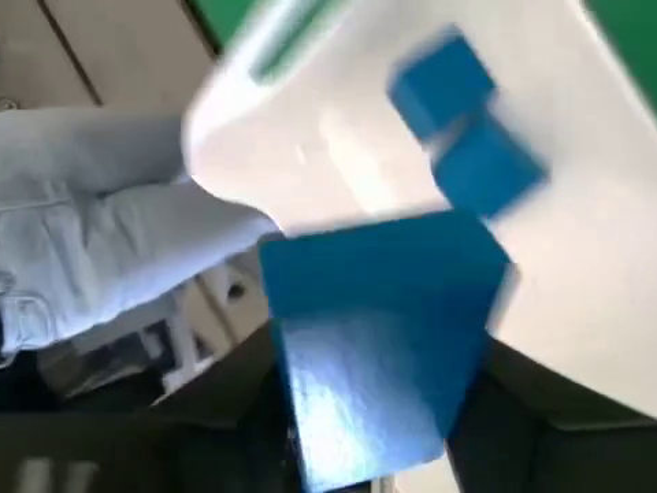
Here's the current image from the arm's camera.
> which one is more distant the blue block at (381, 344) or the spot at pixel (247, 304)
The spot at pixel (247, 304).
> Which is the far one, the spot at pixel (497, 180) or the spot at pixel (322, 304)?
The spot at pixel (497, 180).
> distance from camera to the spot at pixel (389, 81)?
20.2 cm.
